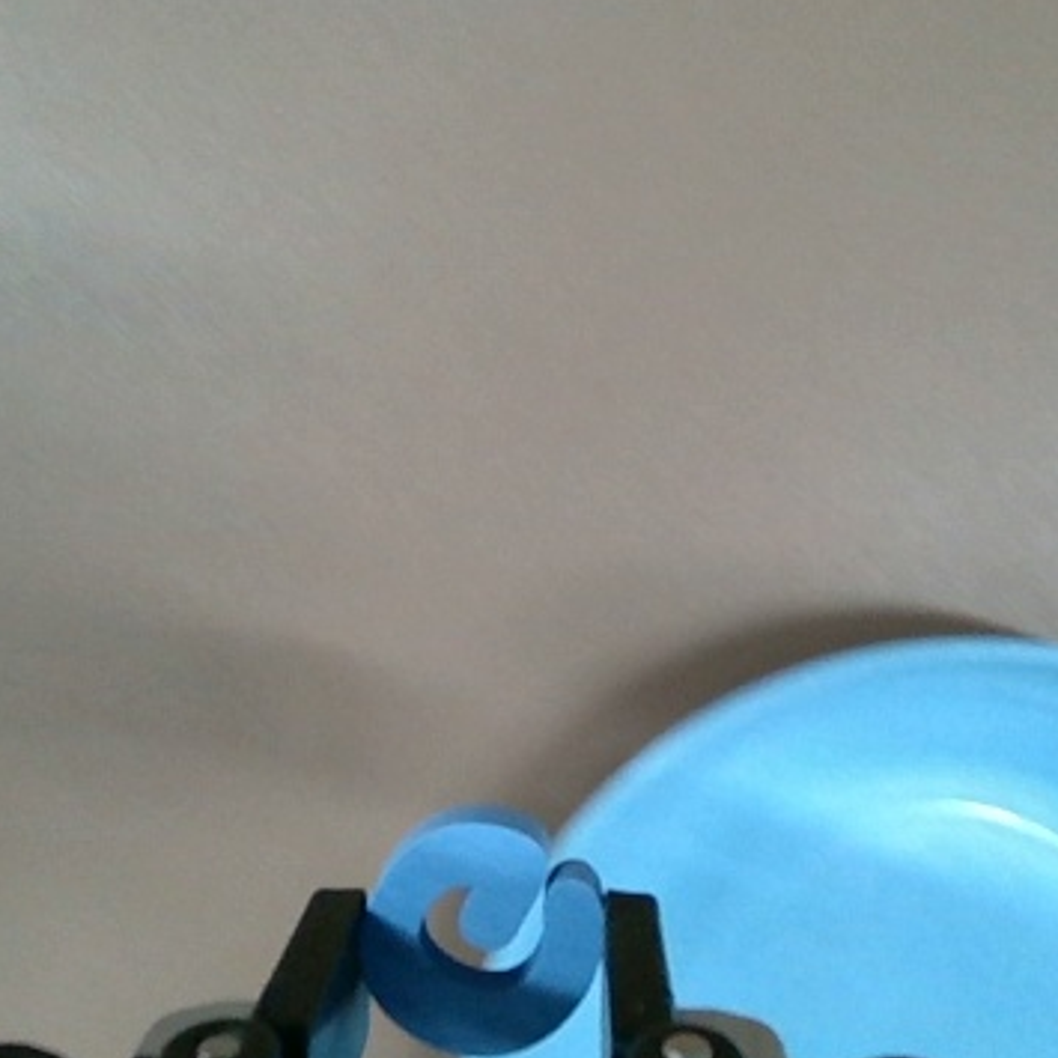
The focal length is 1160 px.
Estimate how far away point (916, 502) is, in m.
0.244
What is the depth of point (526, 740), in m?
0.249
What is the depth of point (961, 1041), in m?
0.249
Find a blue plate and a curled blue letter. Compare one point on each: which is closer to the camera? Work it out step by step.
Blue plate: pixel (1026, 868), depth ~ 24.6 cm
Curled blue letter: pixel (490, 853), depth ~ 15.1 cm
Depths: 15.1 < 24.6
Closer to the camera: curled blue letter
